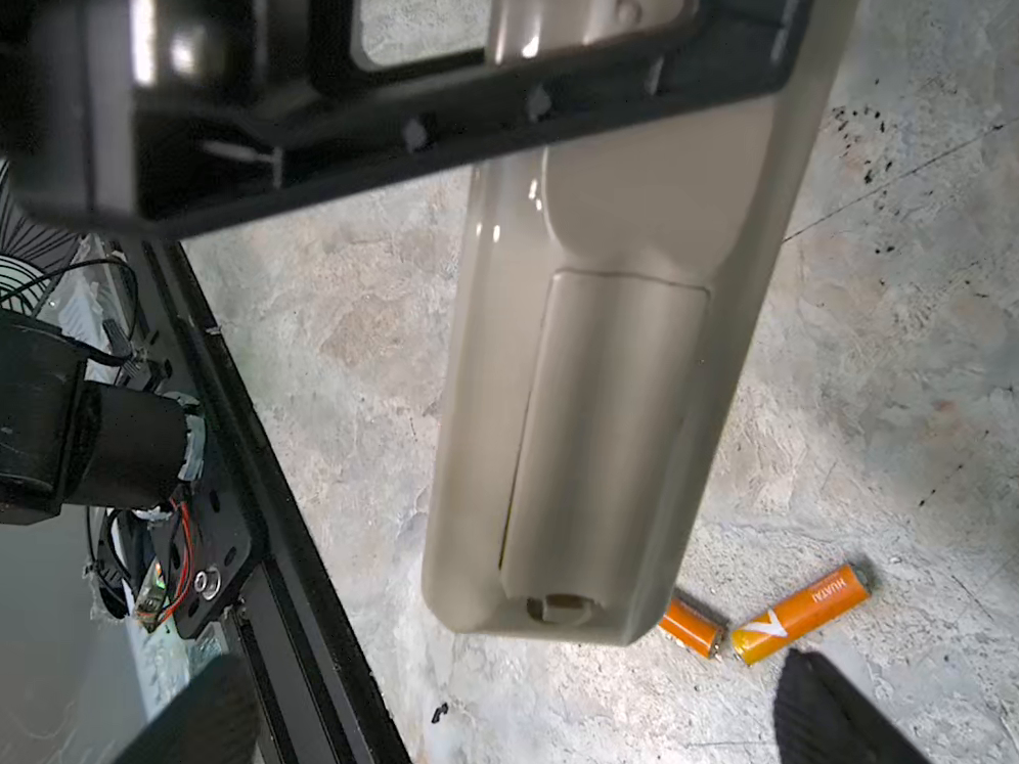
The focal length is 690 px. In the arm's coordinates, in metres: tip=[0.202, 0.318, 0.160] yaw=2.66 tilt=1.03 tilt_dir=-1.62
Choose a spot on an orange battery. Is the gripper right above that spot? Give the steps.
Orange battery: at (803, 612)
Going straight down, the gripper lands at: (794, 655)
Offset right in the image ≈ 0.008 m
Offset up in the image ≈ 0.011 m
Image right, in the arm's axes = (cos(yaw), sin(yaw)) = (cos(2.66), sin(2.66)) = (-0.886, 0.463)
Image up, in the arm's axes = (-sin(yaw), cos(yaw)) = (-0.463, -0.886)
Move = offset right * image right + offset up * image up = 0.008 * (-0.886, 0.463) + 0.011 * (-0.463, -0.886) = (-0.012, -0.006) m
Goal = tip + move = (0.202, 0.318) + (-0.012, -0.006) = (0.190, 0.312) m
Distance to move = sqrt((-0.012)^2 + (-0.006)^2) = 0.013 m
Lined up (within 0.02 m)? 0.013 < 0.02, so yes
